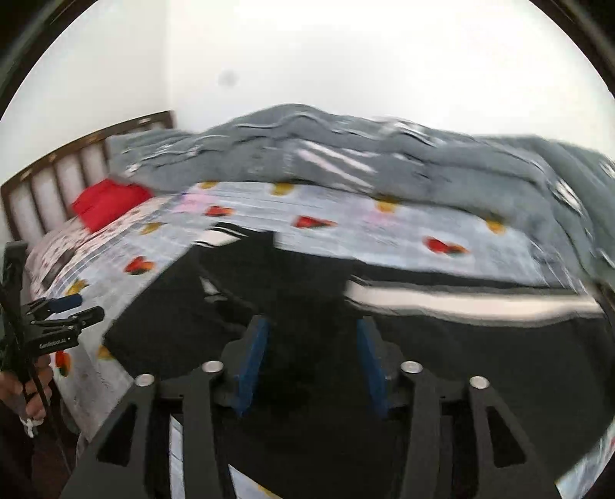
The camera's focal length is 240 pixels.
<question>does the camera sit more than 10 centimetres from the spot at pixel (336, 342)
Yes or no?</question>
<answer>Yes</answer>
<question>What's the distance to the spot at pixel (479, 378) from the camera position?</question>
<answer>6.3 centimetres</answer>
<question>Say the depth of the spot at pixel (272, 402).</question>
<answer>16.1 centimetres</answer>
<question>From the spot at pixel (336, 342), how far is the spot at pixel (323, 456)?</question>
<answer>10.1 centimetres</answer>
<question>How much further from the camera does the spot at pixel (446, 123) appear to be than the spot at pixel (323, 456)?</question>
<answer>43.7 centimetres</answer>
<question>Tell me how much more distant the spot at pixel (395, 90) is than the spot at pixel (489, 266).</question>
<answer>26.2 centimetres</answer>
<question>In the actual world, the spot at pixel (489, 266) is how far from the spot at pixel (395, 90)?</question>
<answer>60.7 centimetres</answer>
